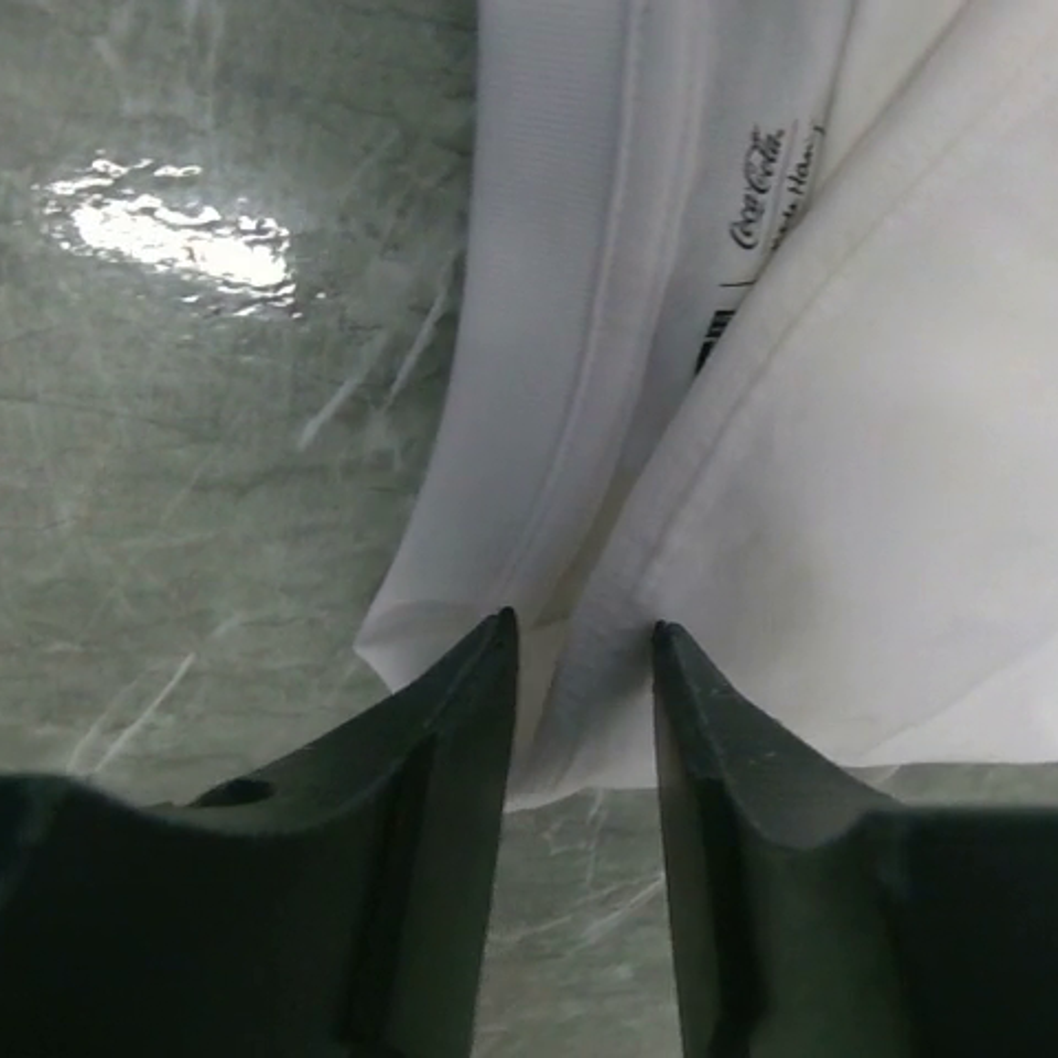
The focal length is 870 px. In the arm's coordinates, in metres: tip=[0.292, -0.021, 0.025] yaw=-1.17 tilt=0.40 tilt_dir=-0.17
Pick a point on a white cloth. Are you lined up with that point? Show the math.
White cloth: at (981, 497)
Spot straight below the gripper: (576, 610)
Gap right in the picture ≈ 0.078 m
Gap up in the picture ≈ 0.015 m
Picture right, in the arm's axes = (cos(yaw), sin(yaw)) = (cos(-1.17), sin(-1.17)) = (0.390, -0.921)
Picture up, in the arm's axes = (-sin(yaw), cos(yaw)) = (0.921, 0.390)
Move = gap right * picture right + gap up * picture up = 0.078 * (0.390, -0.921) + 0.015 * (0.921, 0.390) = (0.044, -0.066) m
Target = tip + move = (0.292, -0.021) + (0.044, -0.066) = (0.336, -0.087) m
Length of the move = sqrt(0.044^2 + (-0.066)^2) = 0.079 m
Lined up (within 0.02 m)? 0.079 >= 0.02, so no
